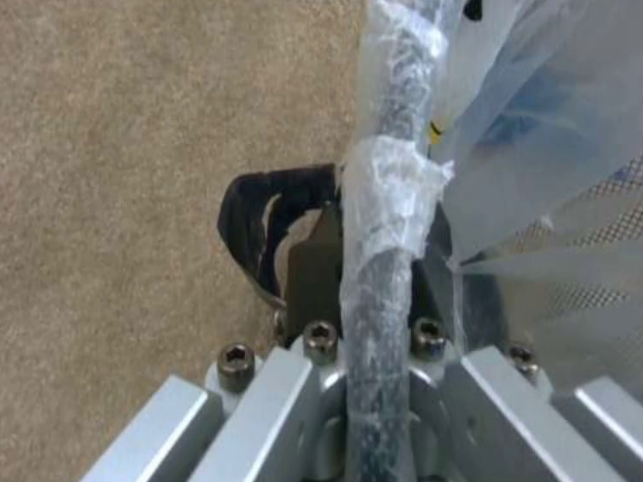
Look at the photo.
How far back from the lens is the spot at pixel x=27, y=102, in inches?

12.5 in

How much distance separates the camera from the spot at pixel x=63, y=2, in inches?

13.5 in

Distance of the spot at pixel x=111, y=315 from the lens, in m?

0.310 m

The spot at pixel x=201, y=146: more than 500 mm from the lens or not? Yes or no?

no

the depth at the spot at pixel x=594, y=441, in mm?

80 mm

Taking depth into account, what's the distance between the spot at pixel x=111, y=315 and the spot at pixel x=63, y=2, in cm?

20.6 cm

